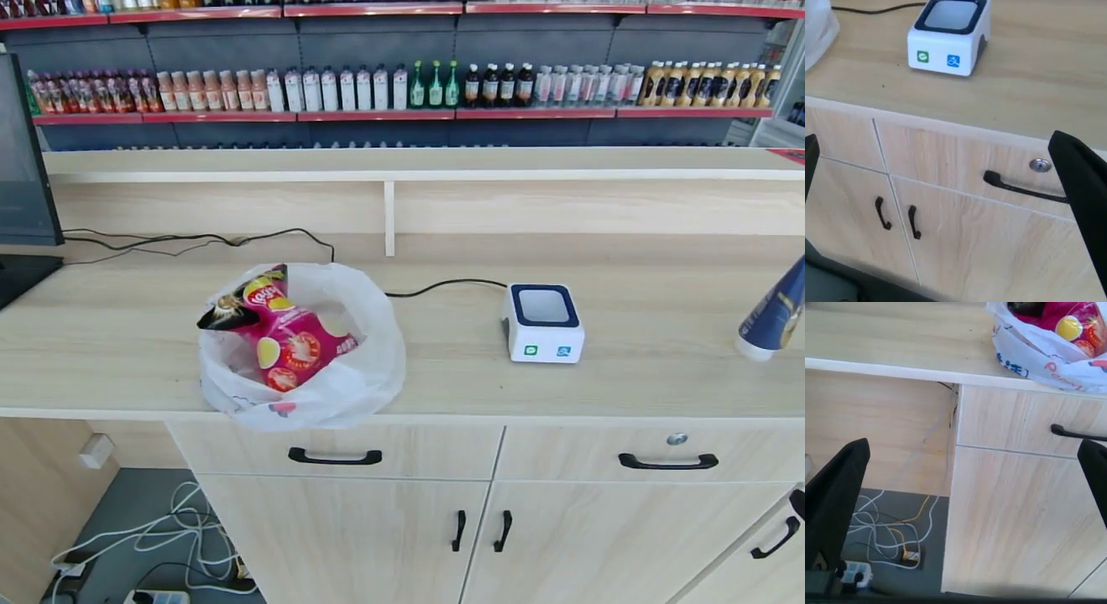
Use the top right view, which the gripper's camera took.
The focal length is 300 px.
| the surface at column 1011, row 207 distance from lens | 48.3 cm |
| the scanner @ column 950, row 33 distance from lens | 41.4 cm |
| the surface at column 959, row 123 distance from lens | 38.4 cm |
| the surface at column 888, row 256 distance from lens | 87.5 cm |
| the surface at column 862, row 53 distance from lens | 49.8 cm |
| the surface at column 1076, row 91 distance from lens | 42.4 cm |
